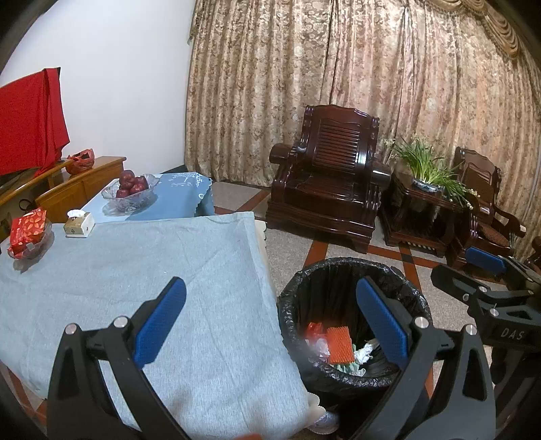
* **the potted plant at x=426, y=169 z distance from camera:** 4.2 ft
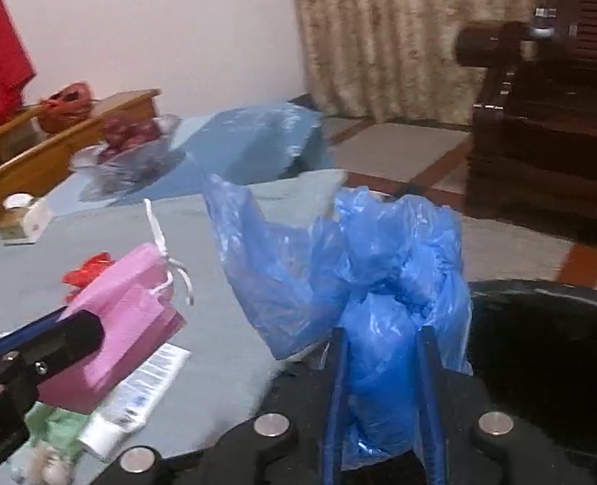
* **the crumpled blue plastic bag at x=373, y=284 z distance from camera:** 0.4 ft
